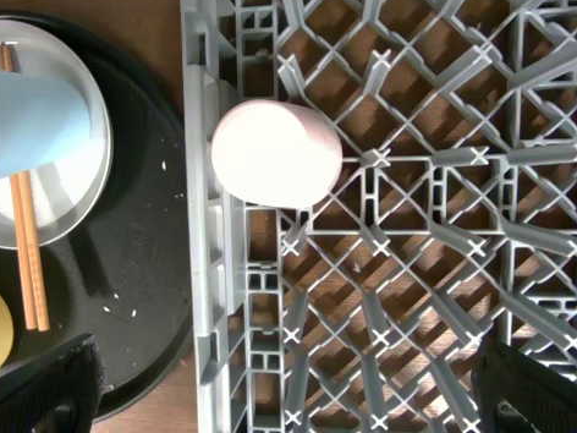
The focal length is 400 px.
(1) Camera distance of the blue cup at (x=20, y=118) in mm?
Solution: Roughly 258 millimetres.
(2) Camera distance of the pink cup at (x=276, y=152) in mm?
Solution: Roughly 217 millimetres.
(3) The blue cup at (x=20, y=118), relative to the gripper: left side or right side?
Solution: Left.
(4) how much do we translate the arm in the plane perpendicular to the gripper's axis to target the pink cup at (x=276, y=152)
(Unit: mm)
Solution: 3 millimetres to the left, then 11 millimetres up.
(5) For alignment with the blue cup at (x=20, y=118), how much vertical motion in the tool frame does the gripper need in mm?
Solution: 20 millimetres up.
